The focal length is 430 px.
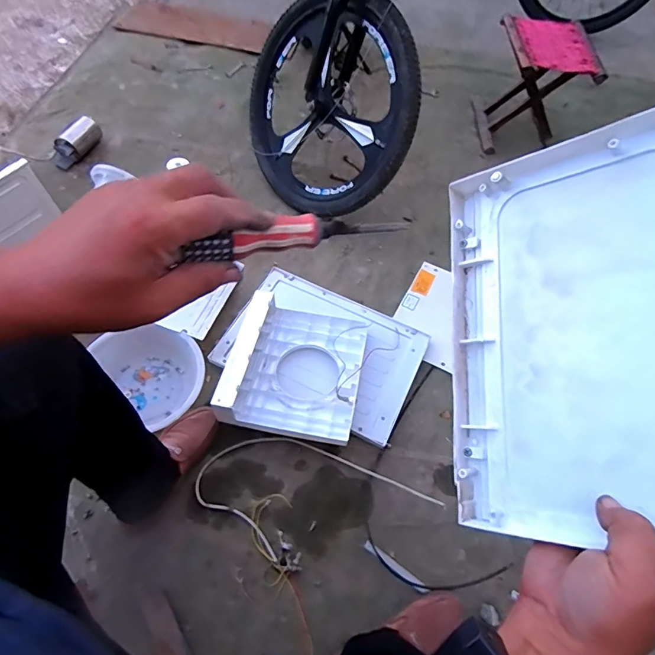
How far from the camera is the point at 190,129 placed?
4.744 feet

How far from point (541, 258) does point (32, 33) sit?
7.075ft

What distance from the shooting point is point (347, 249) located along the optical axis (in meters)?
1.155

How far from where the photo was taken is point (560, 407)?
1.058ft

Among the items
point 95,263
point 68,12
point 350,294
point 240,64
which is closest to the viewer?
point 95,263

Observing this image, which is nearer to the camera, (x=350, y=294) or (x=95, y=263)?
(x=95, y=263)

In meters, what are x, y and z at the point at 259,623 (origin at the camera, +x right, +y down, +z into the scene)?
(-0.112, 0.492, 0.711)

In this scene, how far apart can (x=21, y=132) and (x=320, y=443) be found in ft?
4.918

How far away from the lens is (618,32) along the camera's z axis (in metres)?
1.760

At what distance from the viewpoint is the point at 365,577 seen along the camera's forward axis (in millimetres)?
770

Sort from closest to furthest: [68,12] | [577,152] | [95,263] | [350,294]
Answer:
1. [95,263]
2. [577,152]
3. [350,294]
4. [68,12]

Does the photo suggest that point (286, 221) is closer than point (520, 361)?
Yes

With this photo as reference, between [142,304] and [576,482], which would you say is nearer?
[142,304]

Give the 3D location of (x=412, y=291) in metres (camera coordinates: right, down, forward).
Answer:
(0.222, -0.093, 1.112)

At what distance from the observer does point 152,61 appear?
1.594 metres

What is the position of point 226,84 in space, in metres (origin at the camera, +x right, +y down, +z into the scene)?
(-0.373, -0.896, 1.577)

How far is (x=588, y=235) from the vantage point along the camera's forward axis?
1.081 feet

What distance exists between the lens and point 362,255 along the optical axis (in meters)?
1.159

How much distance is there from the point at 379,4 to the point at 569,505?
3.392ft

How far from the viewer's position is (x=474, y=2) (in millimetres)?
2020

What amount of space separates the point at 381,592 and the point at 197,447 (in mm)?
428

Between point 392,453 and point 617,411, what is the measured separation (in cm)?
64.3

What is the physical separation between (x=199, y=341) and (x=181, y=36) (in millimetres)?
1414
